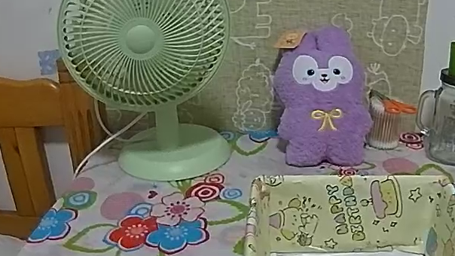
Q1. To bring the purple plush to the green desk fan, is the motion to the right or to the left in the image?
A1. left

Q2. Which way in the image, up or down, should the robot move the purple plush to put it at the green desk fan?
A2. up

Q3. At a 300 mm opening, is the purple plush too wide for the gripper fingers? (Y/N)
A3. N

